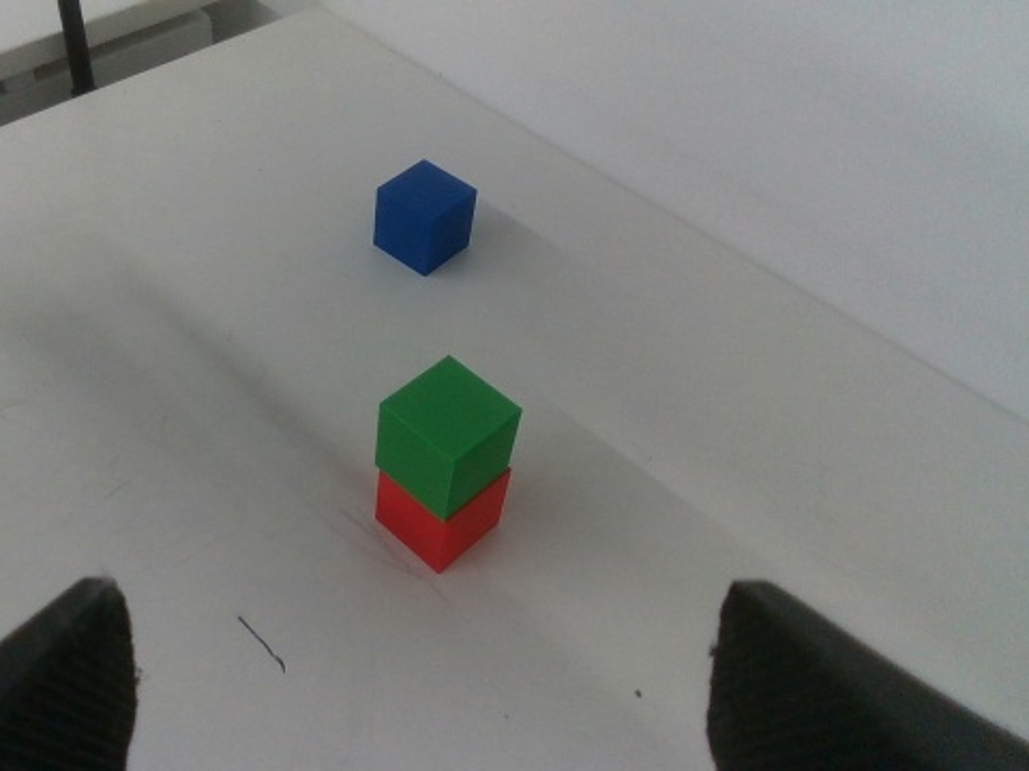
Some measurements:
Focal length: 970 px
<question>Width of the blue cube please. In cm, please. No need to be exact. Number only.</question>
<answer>8</answer>
